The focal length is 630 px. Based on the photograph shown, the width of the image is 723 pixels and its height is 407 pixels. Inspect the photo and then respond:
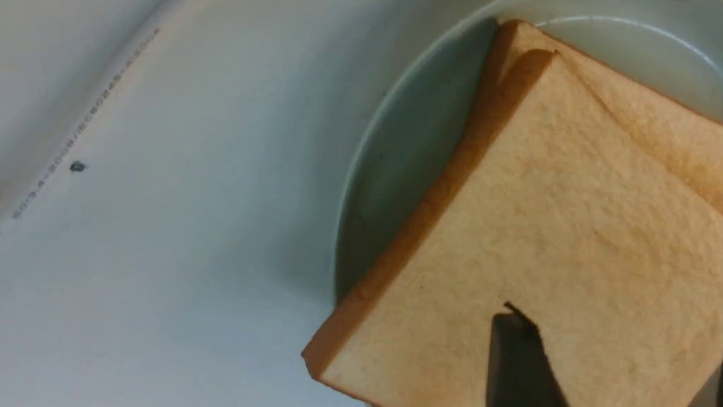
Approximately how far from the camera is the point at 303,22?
19.2cm

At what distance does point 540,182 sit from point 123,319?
0.131 meters

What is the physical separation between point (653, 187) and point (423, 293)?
7.6 cm

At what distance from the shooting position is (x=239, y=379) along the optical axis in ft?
0.682

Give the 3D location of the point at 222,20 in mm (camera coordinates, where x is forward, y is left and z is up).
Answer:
(187, 40, 53)

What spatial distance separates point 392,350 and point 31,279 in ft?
0.351

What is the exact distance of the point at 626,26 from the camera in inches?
8.51

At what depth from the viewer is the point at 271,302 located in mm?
205

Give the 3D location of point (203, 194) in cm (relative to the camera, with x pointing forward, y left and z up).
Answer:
(19.5, 4.8, 0.3)

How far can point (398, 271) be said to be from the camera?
0.566 ft

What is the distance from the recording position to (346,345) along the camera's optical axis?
172 millimetres

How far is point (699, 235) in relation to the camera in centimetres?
19.0

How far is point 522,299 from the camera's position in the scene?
181 millimetres

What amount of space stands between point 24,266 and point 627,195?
0.579ft

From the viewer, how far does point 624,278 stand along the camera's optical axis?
0.615 feet

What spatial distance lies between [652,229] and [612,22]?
7.5 centimetres

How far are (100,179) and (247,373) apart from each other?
0.076 meters

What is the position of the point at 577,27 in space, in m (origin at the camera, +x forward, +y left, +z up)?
(0.209, -0.072, 0.059)
